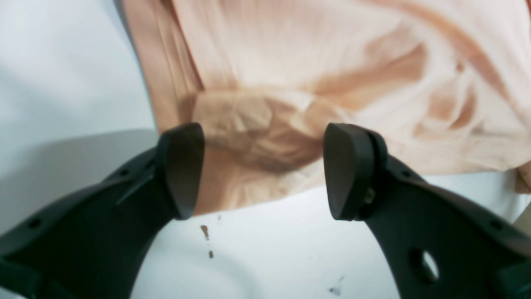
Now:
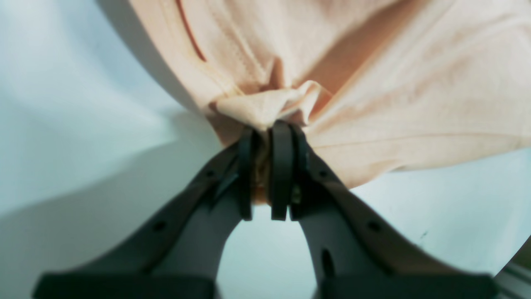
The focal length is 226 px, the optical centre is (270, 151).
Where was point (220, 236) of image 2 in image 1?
on the gripper
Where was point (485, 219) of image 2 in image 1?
hidden
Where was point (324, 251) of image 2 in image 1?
on the gripper
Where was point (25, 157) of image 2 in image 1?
out of view
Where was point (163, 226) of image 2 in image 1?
on the gripper
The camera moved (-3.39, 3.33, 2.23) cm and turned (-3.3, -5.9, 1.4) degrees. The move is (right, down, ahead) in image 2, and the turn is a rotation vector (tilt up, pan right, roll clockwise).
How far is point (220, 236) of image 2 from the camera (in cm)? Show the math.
Match in image 1: it moves with the camera, so can't triangulate
Estimated depth ≈ 8.6 cm
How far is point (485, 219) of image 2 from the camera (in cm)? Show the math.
Match in image 1: hidden, so can't triangulate
Estimated depth ≈ 19.0 cm
